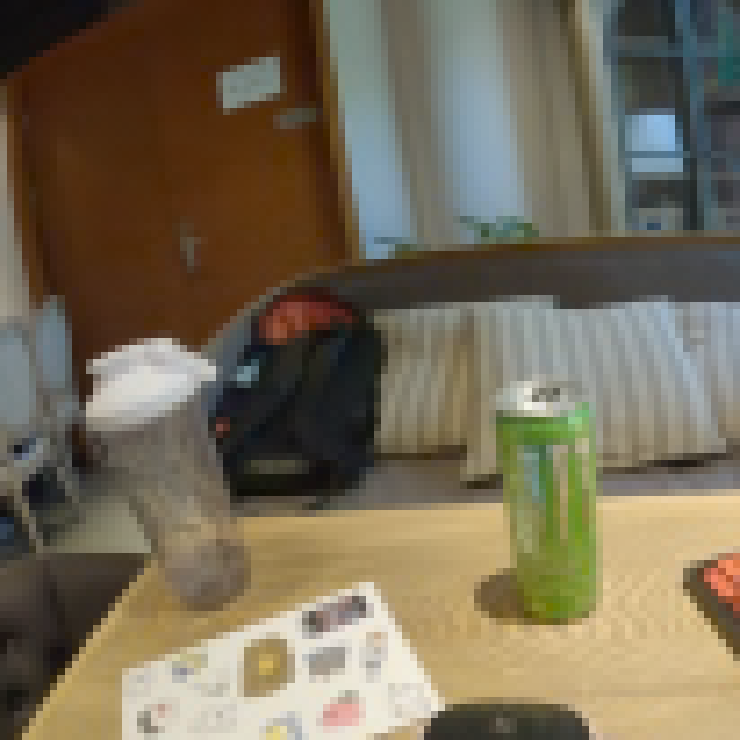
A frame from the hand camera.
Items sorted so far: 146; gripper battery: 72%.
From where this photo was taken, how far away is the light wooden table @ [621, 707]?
0.291 metres

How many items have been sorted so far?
146 items.

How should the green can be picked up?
Upright, with a gentle grip around its sides.

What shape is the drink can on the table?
A tall cylinder.

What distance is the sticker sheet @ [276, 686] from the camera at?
0.380 metres

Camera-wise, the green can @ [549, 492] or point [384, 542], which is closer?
the green can @ [549, 492]

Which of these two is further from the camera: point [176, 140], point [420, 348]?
point [176, 140]

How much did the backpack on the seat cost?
The photo can't show its price.

